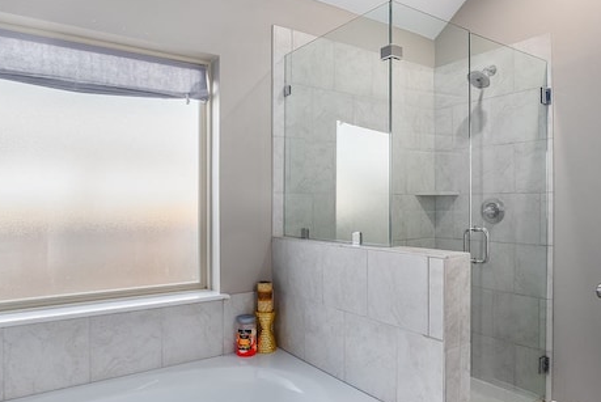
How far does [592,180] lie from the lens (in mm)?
2126

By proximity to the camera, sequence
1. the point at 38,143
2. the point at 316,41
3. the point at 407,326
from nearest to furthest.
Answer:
the point at 407,326 < the point at 38,143 < the point at 316,41

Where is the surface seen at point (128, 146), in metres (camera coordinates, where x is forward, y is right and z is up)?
(2.08, -0.81, 0.26)

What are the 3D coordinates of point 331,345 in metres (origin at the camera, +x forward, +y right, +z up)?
(1.85, 0.14, -0.62)

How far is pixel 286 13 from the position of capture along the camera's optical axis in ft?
7.65

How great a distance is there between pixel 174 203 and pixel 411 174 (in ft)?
4.11

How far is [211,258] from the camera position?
223cm

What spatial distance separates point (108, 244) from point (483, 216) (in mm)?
1978

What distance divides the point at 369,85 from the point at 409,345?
1.12m

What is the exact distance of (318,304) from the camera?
195 cm

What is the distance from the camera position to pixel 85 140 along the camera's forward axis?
1.98 metres

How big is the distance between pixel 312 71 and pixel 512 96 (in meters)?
1.13

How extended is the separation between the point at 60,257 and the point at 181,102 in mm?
915

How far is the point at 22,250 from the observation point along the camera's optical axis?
1857mm

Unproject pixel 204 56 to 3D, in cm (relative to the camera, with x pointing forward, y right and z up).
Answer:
(219, -47, 72)

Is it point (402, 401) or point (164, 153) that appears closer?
point (402, 401)

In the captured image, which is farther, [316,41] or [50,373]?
[316,41]

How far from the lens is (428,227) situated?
2419 millimetres

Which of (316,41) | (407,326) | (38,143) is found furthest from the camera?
(316,41)

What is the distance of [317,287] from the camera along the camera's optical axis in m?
1.96

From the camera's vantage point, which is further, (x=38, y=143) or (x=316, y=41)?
(x=316, y=41)

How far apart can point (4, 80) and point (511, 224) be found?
2525 millimetres

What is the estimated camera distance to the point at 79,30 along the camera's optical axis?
6.12 ft
